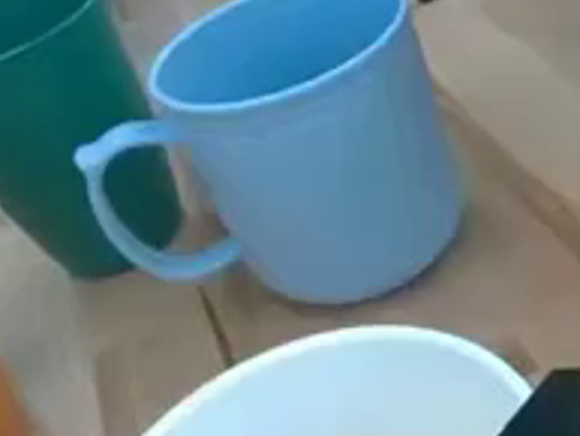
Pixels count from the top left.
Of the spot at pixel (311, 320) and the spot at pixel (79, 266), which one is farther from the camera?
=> spot at pixel (79, 266)
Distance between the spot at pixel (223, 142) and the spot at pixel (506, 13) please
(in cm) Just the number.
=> 23.5
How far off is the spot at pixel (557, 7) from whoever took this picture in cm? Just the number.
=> 47.8
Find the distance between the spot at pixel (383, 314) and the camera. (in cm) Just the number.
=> 34.3
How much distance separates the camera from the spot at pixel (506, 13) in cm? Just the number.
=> 49.3
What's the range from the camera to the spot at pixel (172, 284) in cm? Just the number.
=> 40.3
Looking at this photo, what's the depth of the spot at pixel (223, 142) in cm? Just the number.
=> 31.4
